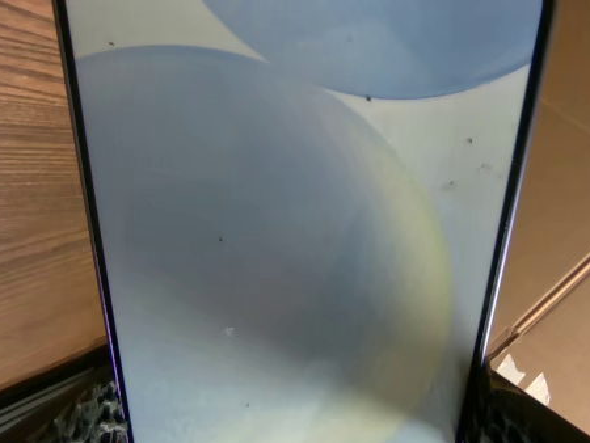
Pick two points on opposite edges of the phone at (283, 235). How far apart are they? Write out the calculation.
True span ~ 7.5 cm
Edges: (92, 235), (508, 235)
Span in pixels = 508 - 92 = 416 px
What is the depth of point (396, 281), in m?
0.08
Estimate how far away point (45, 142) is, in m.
0.27
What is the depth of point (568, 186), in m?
0.80
